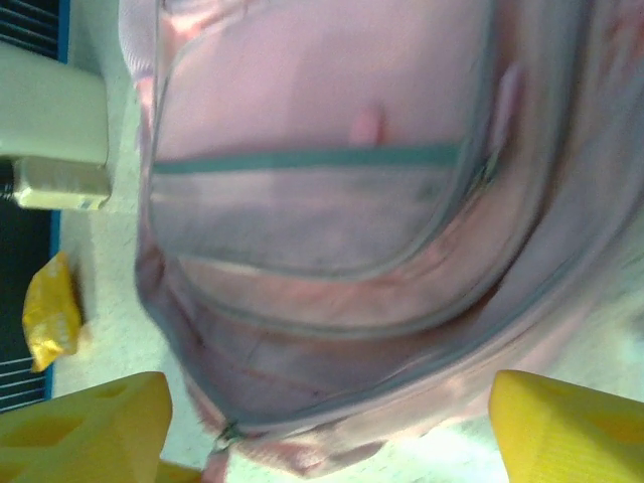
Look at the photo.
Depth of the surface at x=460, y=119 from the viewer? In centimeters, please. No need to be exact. approx. 15 cm
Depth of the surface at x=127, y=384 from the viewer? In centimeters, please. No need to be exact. approx. 8 cm
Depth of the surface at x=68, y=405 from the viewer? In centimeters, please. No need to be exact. approx. 7 cm
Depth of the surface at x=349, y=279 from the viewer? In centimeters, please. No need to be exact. approx. 17 cm
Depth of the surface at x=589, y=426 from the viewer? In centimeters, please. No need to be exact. approx. 6 cm
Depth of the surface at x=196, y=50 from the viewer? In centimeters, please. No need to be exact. approx. 26 cm
